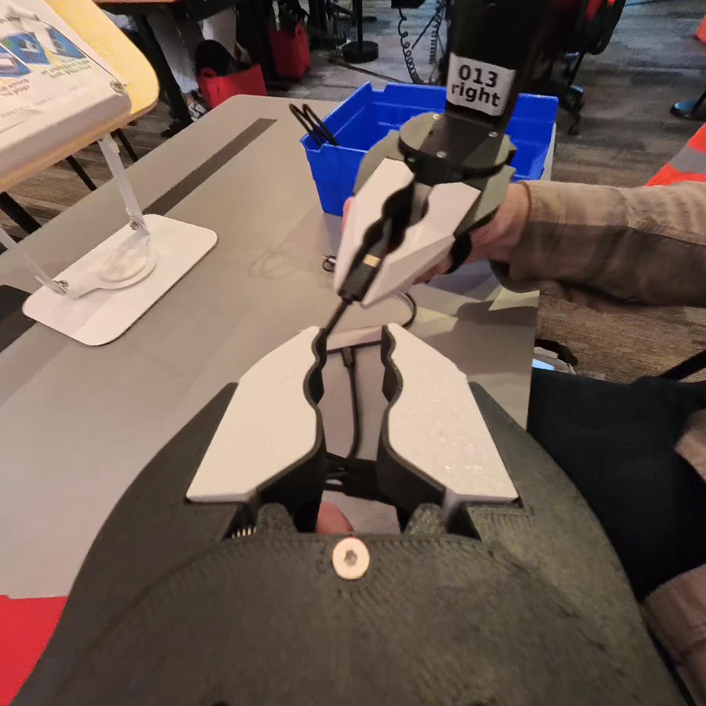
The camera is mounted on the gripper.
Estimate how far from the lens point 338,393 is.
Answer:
29.8 cm
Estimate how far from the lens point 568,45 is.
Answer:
164.5 cm
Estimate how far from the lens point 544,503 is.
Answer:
6.1 cm
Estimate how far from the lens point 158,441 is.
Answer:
28.3 cm
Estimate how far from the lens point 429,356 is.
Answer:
10.5 cm
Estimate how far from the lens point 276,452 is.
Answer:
7.1 cm
